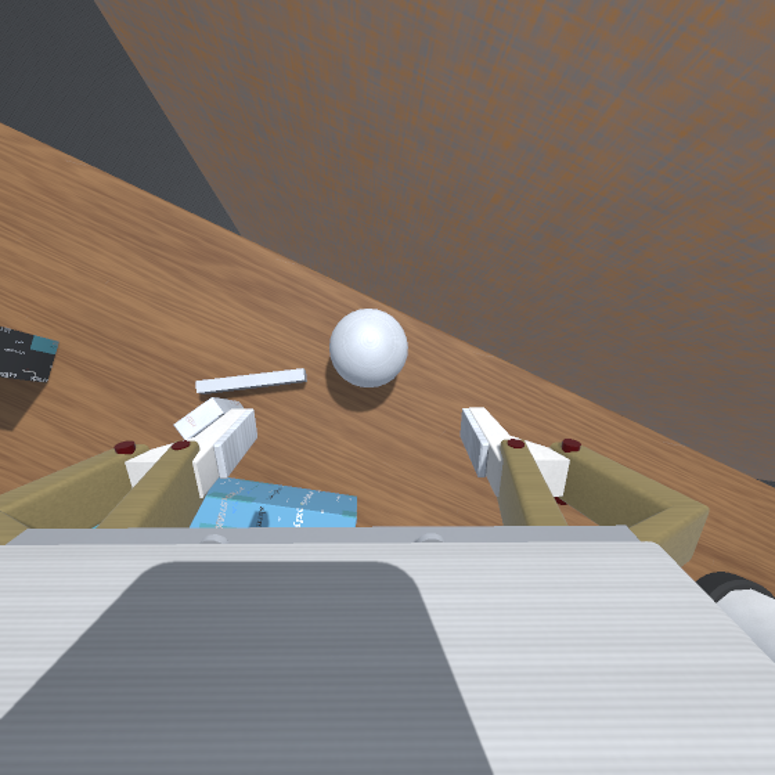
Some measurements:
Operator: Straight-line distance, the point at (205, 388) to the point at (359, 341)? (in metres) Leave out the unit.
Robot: 0.143
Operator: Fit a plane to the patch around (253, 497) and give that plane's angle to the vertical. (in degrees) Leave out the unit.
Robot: 2
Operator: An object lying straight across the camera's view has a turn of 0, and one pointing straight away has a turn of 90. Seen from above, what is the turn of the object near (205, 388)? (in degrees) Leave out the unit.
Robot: 8
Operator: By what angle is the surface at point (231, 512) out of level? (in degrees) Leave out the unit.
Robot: 0
